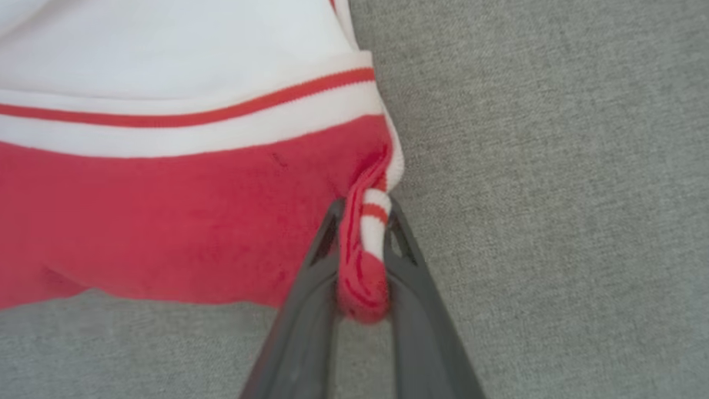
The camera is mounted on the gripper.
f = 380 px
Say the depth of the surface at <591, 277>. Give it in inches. 4.5 inches.
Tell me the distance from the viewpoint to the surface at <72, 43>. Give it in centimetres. 13.5 centimetres.
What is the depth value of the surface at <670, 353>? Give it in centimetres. 11.3 centimetres.
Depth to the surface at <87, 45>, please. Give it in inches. 5.3 inches.
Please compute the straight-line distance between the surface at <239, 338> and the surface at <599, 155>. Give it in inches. 5.2 inches.
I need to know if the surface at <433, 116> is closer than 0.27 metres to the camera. Yep.
